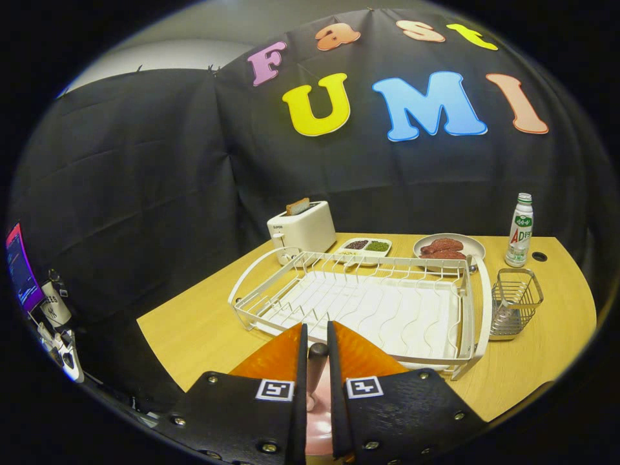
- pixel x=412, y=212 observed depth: 0.712 metres
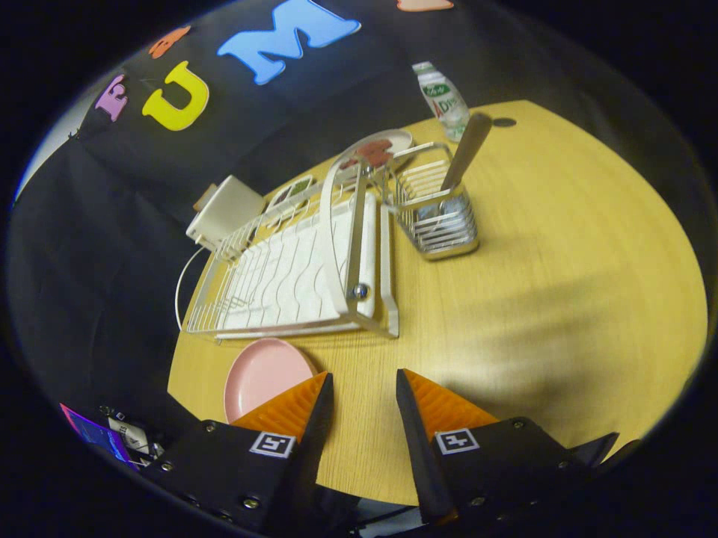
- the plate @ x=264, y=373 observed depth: 0.296 metres
